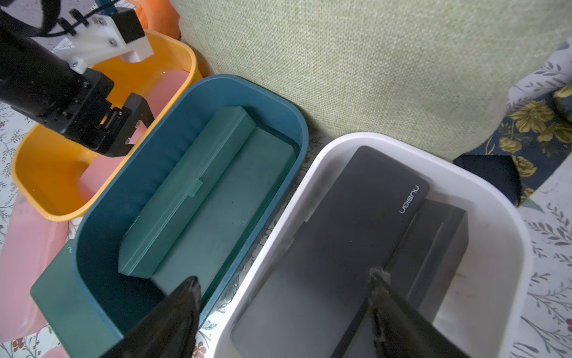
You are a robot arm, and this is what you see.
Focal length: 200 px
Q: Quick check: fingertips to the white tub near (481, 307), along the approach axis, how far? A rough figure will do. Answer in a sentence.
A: Only counting the approach direction, the white tub near (481, 307) is forward of the fingertip plane by 3 centimetres.
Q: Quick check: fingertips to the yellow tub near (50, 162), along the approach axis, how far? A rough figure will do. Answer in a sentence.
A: Only counting the approach direction, the yellow tub near (50, 162) is forward of the fingertip plane by 18 centimetres.
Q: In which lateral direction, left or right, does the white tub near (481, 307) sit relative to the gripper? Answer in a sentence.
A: In this image, the white tub near (481, 307) sits on the gripper's right.
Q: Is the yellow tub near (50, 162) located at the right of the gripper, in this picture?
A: Nope
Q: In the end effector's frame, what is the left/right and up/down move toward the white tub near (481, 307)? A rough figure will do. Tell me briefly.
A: It's 15 centimetres to the right and 6 centimetres down.
